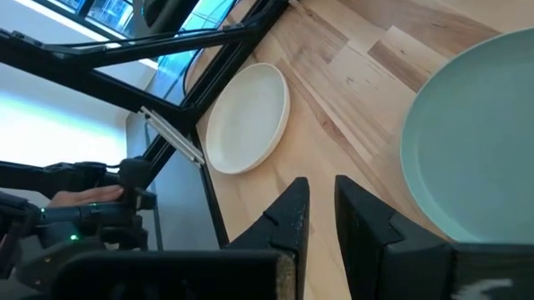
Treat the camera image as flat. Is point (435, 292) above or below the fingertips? Below
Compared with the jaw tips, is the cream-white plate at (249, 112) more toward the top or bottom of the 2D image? Top
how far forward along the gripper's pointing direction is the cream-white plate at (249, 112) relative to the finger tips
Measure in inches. 14.9 in
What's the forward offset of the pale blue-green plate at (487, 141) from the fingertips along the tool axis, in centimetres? 13.5 cm
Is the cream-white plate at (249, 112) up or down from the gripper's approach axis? Down
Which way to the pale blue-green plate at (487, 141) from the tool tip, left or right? Right
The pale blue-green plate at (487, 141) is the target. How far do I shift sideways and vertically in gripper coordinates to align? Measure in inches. 6.2 in right, 1.3 in down
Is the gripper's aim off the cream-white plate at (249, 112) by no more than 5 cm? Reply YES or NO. NO
